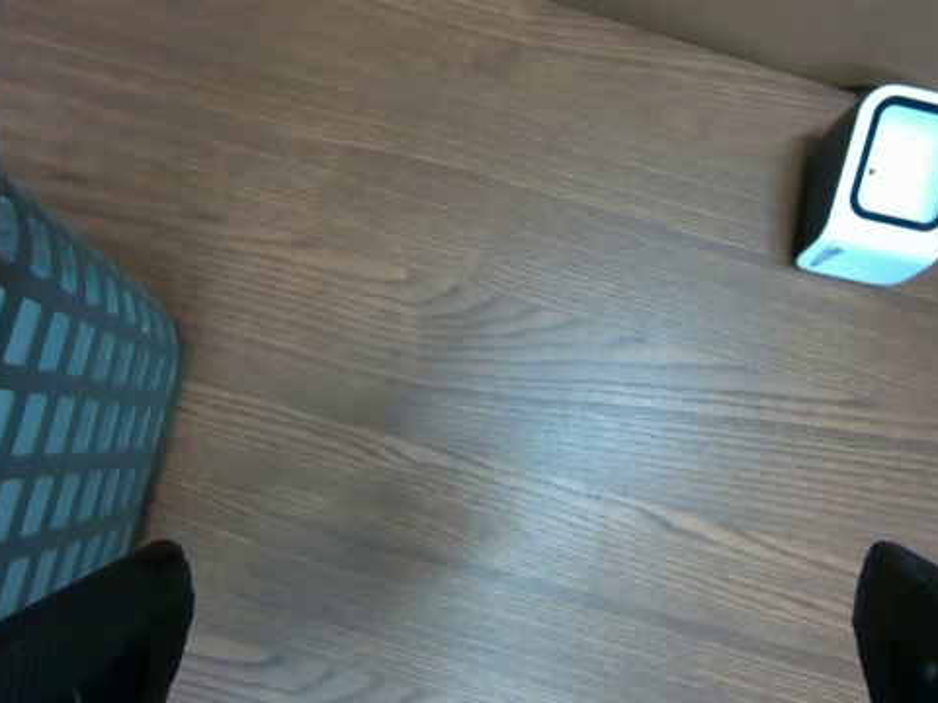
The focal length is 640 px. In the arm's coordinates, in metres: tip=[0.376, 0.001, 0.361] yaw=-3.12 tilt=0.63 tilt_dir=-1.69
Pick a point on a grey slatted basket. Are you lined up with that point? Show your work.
Grey slatted basket: pixel (30, 340)
Where the gripper would land if lowered straight down: (456, 486)
Offset right in the picture: about -0.175 m
Offset up in the picture: about 0.062 m
Picture right, in the arm's axes = (cos(yaw), sin(yaw)) = (cos(-3.12), sin(-3.12)) = (-1.000, -0.022)
Picture up, in the arm's axes = (-sin(yaw), cos(yaw)) = (0.022, -1.000)
Move = offset right * picture right + offset up * picture up = -0.175 * (-1.000, -0.022) + 0.062 * (0.022, -1.000) = (0.176, -0.058) m
New position = tip + move = (0.376, 0.001) + (0.176, -0.058) = (0.552, -0.057) m
Distance to move = sqrt(0.176^2 + (-0.058)^2) = 0.185 m
Lined up (within 0.02 m)? 0.185 >= 0.02, so no
